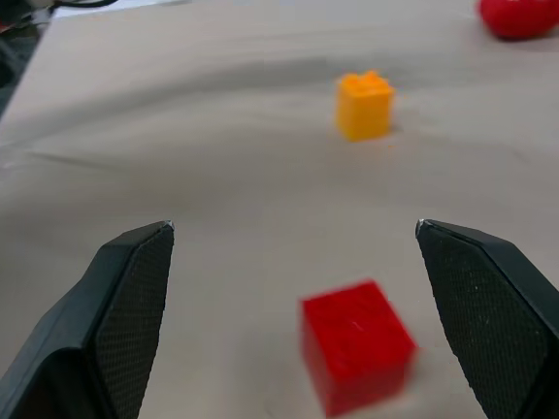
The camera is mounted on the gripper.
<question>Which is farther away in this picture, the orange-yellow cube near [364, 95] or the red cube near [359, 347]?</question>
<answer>the orange-yellow cube</answer>
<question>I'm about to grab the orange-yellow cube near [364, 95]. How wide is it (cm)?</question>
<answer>approximately 3.8 centimeters</answer>
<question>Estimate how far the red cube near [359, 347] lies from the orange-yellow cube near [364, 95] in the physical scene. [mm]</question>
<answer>approximately 187 millimeters</answer>
